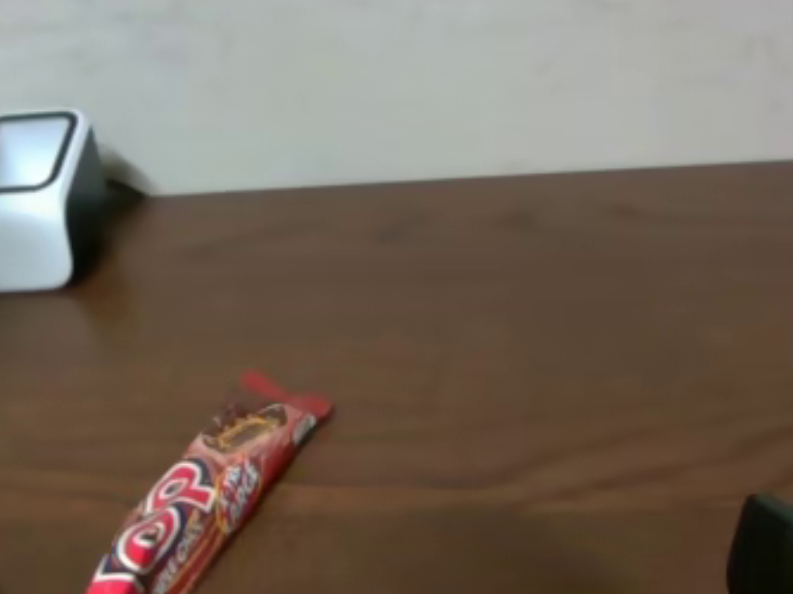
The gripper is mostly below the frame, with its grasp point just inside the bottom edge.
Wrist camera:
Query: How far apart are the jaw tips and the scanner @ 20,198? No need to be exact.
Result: roughly 44 centimeters
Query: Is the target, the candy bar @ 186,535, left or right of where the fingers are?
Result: left
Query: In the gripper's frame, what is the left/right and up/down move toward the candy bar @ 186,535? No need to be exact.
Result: left by 5 centimeters; down by 13 centimeters
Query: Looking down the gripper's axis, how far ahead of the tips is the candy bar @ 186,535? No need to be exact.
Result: roughly 15 centimeters
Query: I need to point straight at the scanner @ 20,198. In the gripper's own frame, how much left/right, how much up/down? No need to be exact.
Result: left by 20 centimeters; down by 7 centimeters
